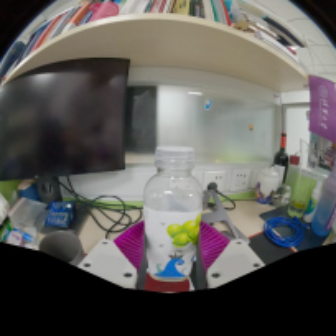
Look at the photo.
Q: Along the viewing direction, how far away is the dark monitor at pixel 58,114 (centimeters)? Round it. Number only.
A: 26
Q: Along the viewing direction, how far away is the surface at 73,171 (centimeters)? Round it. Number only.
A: 32
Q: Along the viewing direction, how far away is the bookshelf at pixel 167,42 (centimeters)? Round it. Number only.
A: 22
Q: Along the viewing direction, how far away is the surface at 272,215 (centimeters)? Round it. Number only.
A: 37
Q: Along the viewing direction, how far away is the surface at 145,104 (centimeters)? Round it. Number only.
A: 42
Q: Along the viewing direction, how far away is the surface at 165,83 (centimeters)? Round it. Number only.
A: 40
